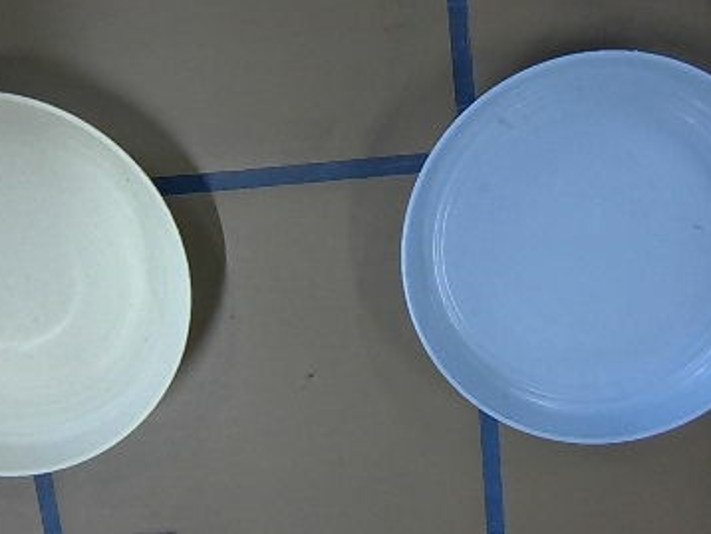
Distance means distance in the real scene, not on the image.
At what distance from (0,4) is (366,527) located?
0.338m

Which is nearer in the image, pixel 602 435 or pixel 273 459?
pixel 602 435

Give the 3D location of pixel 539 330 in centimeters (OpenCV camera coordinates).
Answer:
(9.7, 3.4, 48.6)

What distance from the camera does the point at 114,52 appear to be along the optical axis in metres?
0.463

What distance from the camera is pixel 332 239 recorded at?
483mm

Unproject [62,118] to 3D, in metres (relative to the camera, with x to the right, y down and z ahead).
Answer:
(-0.141, -0.072, 0.445)

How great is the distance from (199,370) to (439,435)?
0.445ft

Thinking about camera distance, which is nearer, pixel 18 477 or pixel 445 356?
pixel 445 356

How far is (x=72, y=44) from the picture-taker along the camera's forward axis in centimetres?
46.2

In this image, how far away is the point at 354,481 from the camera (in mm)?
518

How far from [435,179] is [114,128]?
167 millimetres

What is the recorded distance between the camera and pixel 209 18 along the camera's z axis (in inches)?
17.96

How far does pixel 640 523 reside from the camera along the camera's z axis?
518mm

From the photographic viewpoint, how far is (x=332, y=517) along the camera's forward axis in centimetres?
52.4

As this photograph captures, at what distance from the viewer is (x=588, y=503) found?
51.6 centimetres

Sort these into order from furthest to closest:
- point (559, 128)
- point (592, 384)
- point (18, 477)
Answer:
point (18, 477), point (592, 384), point (559, 128)

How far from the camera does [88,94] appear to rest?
469mm

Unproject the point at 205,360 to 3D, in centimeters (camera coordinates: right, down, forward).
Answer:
(-8.1, 5.0, 50.3)

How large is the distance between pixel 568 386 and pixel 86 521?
0.915 ft

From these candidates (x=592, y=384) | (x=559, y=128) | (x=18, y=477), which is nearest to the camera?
(x=559, y=128)

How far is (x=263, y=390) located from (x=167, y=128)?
15.0 centimetres

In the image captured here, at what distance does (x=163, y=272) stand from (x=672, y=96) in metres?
0.271
